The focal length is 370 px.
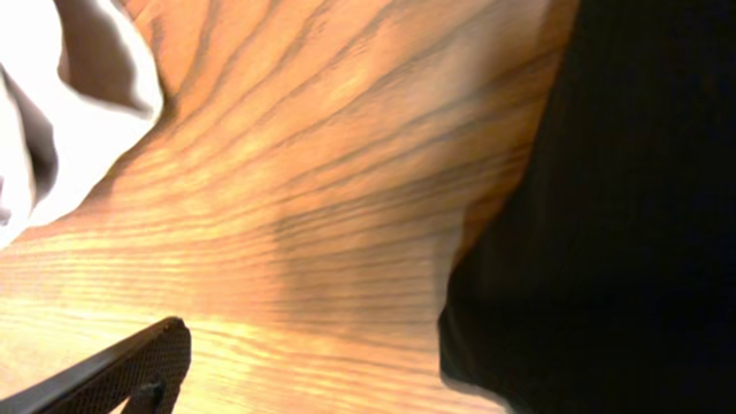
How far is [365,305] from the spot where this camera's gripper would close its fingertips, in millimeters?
34

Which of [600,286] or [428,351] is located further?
[428,351]

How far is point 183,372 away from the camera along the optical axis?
0.307 feet

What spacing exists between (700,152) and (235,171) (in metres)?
0.13

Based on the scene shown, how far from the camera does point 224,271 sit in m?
0.16

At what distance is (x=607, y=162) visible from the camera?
0.08 m

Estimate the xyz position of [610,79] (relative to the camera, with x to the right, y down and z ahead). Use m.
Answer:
(0.050, -0.026, 0.077)

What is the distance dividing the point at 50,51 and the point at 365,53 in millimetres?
101

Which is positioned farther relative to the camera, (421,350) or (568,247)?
(421,350)

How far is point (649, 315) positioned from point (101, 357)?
118mm

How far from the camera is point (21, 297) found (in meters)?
0.28

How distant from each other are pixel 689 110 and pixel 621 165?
0.01 meters

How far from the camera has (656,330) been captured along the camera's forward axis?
0.09 metres

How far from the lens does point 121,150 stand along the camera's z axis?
0.14 meters

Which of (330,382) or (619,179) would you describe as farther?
(330,382)

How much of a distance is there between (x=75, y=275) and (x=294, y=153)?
0.647ft

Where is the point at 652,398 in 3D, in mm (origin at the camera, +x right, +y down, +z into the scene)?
(48, 33, 63)

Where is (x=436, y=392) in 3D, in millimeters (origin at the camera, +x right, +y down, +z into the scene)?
(23, 64, 128)

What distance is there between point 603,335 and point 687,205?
0.117 feet

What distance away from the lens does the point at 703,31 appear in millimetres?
68

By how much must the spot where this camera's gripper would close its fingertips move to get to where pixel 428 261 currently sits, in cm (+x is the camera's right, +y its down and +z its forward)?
(1.9, -1.8, 1.6)

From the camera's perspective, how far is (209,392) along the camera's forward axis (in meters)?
0.20

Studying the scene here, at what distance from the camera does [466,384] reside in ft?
0.39

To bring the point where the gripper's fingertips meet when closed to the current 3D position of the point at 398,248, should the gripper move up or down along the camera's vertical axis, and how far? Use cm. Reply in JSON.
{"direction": "up", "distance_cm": 2.1}

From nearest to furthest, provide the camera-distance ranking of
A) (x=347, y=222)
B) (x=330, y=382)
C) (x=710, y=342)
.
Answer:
(x=710, y=342), (x=347, y=222), (x=330, y=382)

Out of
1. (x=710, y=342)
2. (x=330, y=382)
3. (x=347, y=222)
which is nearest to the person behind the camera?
(x=710, y=342)

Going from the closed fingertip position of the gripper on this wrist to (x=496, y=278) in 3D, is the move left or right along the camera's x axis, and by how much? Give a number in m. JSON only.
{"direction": "right", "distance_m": 0.036}
